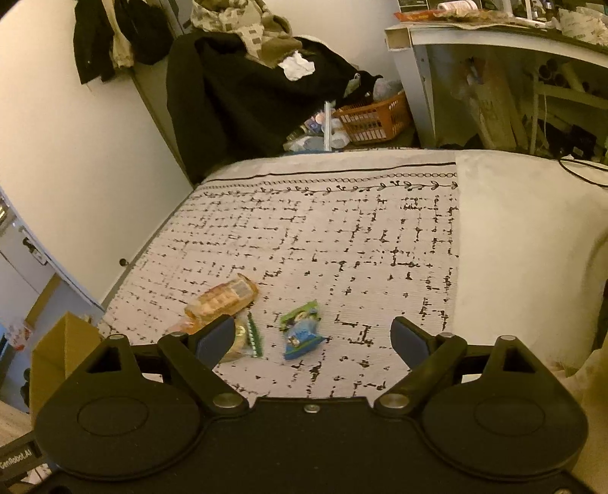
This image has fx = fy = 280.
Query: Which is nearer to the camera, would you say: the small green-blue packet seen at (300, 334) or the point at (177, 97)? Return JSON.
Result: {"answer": "small green-blue packet seen at (300, 334)"}
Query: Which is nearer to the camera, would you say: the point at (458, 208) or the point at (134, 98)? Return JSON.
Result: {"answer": "point at (458, 208)"}
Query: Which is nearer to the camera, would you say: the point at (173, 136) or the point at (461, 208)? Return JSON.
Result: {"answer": "point at (461, 208)"}
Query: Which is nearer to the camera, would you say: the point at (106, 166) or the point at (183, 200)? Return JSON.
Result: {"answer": "point at (106, 166)"}
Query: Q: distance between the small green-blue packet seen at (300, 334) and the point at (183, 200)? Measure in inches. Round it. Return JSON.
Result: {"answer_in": 64}
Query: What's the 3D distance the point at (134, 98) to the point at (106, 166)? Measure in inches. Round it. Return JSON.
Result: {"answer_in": 17}
